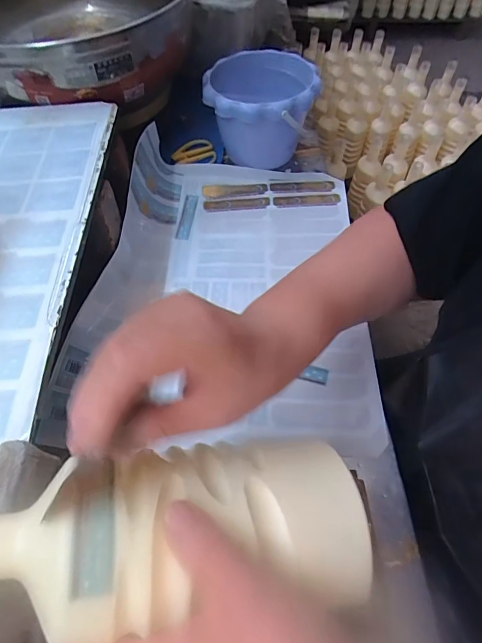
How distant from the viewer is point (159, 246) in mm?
519

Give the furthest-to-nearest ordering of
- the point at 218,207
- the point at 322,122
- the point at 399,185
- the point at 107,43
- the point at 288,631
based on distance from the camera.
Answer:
1. the point at 322,122
2. the point at 399,185
3. the point at 218,207
4. the point at 107,43
5. the point at 288,631

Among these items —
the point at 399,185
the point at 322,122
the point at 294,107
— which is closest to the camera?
the point at 294,107

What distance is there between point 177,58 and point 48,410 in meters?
0.468

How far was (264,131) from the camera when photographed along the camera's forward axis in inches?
20.62

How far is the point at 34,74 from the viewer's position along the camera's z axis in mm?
431

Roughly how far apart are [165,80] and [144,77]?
0.230 ft

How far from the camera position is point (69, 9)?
0.591m

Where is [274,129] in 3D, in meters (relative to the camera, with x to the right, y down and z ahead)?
(0.044, -0.247, 0.515)

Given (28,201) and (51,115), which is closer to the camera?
(28,201)

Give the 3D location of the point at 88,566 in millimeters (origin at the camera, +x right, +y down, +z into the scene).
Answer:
(-71, 115, 187)

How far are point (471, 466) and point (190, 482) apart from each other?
177mm

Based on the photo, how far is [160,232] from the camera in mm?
527

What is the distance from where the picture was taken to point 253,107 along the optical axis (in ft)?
1.598

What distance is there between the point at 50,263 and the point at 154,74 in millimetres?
307

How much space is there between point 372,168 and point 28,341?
1.067 m

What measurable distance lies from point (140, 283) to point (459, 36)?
104.10 inches

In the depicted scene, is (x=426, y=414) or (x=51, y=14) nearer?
(x=426, y=414)

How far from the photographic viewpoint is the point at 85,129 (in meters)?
0.440

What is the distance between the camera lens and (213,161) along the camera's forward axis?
1.913 ft

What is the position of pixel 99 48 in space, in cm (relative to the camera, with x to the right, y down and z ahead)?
(-15.1, -29.1, 42.7)

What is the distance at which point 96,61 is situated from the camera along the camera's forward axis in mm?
434

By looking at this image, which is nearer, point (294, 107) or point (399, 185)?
point (294, 107)
